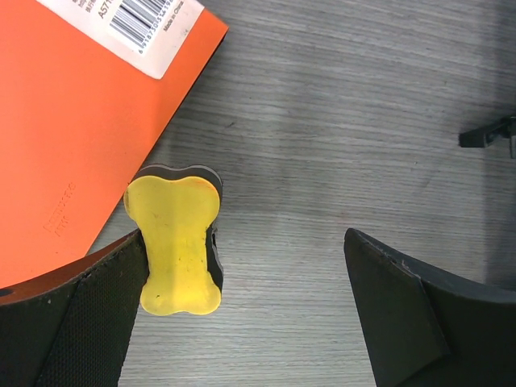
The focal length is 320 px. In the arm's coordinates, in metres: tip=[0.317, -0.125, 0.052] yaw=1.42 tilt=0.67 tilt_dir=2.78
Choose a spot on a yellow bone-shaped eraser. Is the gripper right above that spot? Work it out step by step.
Yellow bone-shaped eraser: pixel (172, 205)
Where the gripper would land: (241, 211)
Gap right in the picture ≈ -0.034 m
Gap up in the picture ≈ 0.018 m
Picture right, in the arm's axes = (cos(yaw), sin(yaw)) = (cos(1.42), sin(1.42)) = (0.150, 0.989)
Picture up, in the arm's axes = (-sin(yaw), cos(yaw)) = (-0.989, 0.150)
Move = gap right * picture right + gap up * picture up = -0.034 * (0.150, 0.989) + 0.018 * (-0.989, 0.150) = (-0.023, -0.031) m
New position = tip + move = (0.317, -0.125) + (-0.023, -0.031) = (0.294, -0.156) m
Distance to move = sqrt((-0.023)^2 + (-0.031)^2) = 0.039 m
Lined up (within 0.02 m)? 0.039 >= 0.02, so no
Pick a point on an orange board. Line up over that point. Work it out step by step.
Orange board: pixel (83, 116)
Where the gripper would land: (241, 211)
Gap right in the picture ≈ -0.076 m
Gap up in the picture ≈ 0.053 m
Picture right, in the arm's axes = (cos(yaw), sin(yaw)) = (cos(1.42), sin(1.42)) = (0.150, 0.989)
Picture up, in the arm's axes = (-sin(yaw), cos(yaw)) = (-0.989, 0.150)
Move = gap right * picture right + gap up * picture up = -0.076 * (0.150, 0.989) + 0.053 * (-0.989, 0.150) = (-0.064, -0.067) m
New position = tip + move = (0.317, -0.125) + (-0.064, -0.067) = (0.253, -0.192) m
Distance to move = sqrt((-0.064)^2 + (-0.067)^2) = 0.093 m
Lined up before moving (within 0.02 m)? 0.093 >= 0.02, so no
